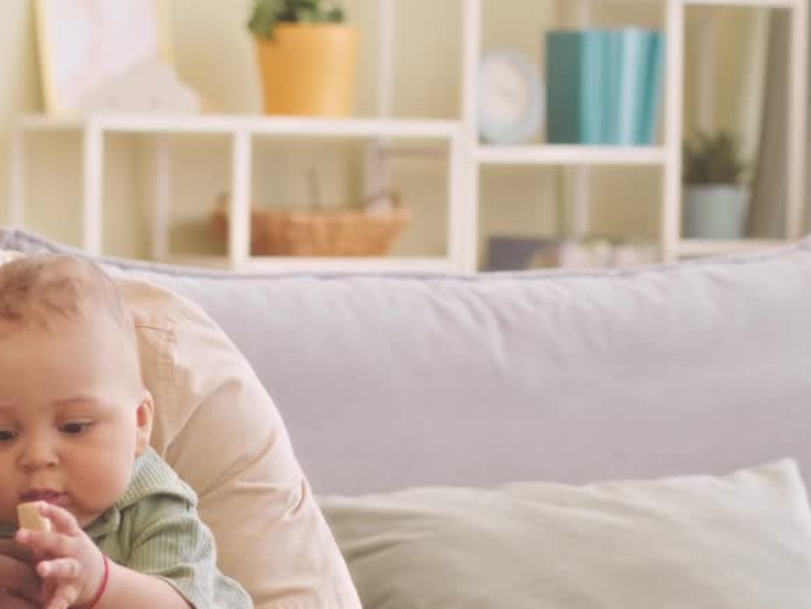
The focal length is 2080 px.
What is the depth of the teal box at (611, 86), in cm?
450.4
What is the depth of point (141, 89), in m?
4.29
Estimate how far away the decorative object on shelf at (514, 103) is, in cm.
460.5
